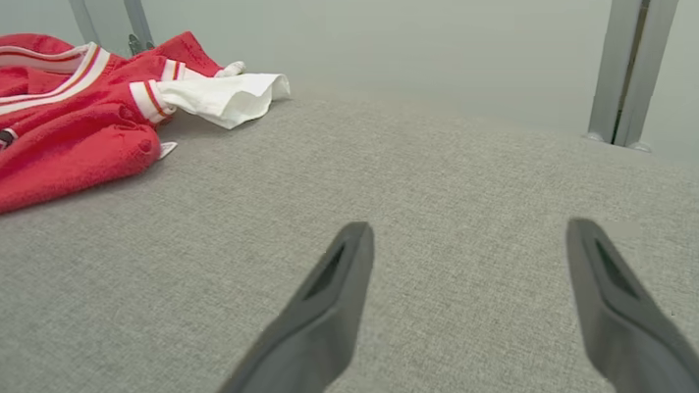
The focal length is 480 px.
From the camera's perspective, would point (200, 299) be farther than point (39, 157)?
No

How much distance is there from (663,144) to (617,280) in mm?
656

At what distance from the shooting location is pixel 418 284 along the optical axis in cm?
24.7

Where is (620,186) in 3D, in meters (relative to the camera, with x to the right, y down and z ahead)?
(0.185, -0.007, 0.305)

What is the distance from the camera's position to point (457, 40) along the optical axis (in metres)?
0.720

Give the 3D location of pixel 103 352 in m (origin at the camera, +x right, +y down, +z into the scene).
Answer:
(-0.110, 0.071, 0.245)

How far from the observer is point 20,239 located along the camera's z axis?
0.329 m

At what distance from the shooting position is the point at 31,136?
36.3cm

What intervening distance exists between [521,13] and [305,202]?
0.488 meters

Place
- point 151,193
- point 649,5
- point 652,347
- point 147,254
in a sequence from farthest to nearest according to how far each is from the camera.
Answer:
point 649,5, point 151,193, point 147,254, point 652,347

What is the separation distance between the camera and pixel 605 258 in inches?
3.33

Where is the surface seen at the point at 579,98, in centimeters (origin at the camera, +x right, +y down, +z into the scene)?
(32.8, -14.2, 64.7)

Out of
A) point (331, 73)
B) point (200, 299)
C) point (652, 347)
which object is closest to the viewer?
point (652, 347)

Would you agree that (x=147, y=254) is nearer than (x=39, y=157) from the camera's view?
Yes

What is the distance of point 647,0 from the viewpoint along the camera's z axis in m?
0.545

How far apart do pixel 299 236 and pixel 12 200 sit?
19.2cm

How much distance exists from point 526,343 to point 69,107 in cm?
36.8

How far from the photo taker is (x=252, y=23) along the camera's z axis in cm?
96.8

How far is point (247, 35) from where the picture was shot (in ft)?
3.254

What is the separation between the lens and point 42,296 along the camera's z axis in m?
0.284

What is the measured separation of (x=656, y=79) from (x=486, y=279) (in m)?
0.508

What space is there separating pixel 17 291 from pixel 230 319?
4.92 inches

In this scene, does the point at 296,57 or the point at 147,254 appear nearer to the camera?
the point at 147,254
